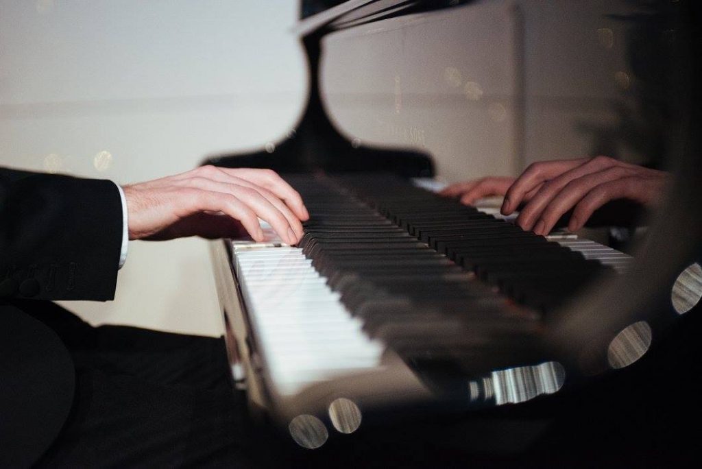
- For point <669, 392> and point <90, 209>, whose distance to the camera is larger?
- point <90, 209>
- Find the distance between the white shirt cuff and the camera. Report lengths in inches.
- 33.3 inches
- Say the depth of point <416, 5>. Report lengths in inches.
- 36.1 inches
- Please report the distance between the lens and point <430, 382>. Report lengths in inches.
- 23.5 inches
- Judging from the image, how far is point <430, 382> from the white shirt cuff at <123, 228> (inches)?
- 14.5 inches
